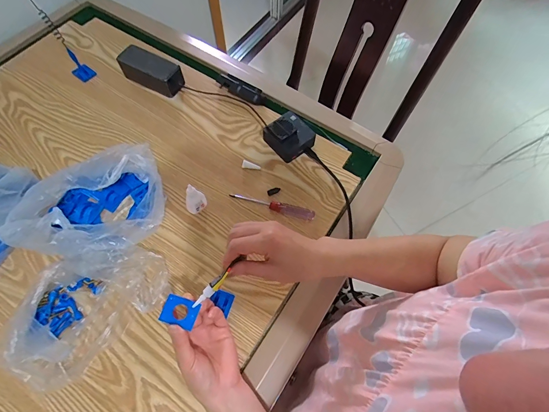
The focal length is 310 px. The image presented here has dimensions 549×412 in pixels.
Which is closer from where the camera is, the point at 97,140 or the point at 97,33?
the point at 97,140

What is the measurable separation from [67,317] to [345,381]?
0.404 meters

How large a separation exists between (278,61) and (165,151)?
1373 mm

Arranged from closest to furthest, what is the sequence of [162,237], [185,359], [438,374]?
[438,374] < [185,359] < [162,237]

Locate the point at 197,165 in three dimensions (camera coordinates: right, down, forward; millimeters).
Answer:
(-146, -76, 587)

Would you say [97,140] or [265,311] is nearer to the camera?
[265,311]

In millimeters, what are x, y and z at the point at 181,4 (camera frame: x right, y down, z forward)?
(-372, -802, 1236)

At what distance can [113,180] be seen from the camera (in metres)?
0.493

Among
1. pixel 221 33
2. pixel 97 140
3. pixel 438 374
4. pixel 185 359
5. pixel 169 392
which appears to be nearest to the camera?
pixel 438 374

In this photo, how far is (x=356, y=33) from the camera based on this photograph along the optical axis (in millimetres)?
875

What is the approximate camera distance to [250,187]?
1.858ft

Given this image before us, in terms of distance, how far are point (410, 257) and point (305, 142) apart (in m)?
0.286

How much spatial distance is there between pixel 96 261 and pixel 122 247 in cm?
3.9

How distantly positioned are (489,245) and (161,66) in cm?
62.5

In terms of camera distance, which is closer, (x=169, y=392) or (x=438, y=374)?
(x=438, y=374)

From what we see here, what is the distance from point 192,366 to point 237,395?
0.216 feet

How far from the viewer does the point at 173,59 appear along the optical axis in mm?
693

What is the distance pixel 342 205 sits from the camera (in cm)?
55.5

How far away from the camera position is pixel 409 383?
0.276m

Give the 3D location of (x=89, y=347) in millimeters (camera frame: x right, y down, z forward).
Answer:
(-267, 204, 447)

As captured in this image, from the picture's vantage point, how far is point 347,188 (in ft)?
1.880

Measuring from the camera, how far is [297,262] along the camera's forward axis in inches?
13.78

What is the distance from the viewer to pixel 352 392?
339 millimetres
